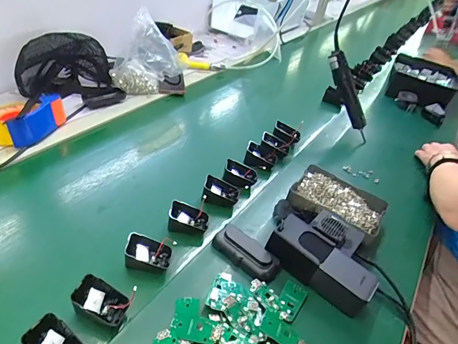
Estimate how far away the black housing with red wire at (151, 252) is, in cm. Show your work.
Opposite edges: (125, 248), (170, 259)
Physical span ≈ 6.9 cm
Apparent span = √((170 - 125)² + (259 - 248)²) = 46 px
Focal length ≈ 350 px
Distance = focal length × physical span / apparent span = 350 × 6.9 / 46 = 52.5 cm
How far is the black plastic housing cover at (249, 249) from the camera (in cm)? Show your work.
Opposite edges: (216, 233), (277, 274)
Physical span ≈ 11.4 cm
Apparent span = √((277 - 216)² + (274 - 233)²) = 73 px
Distance = focal length × physical span / apparent span = 350 × 11.4 / 73 = 54.7 cm
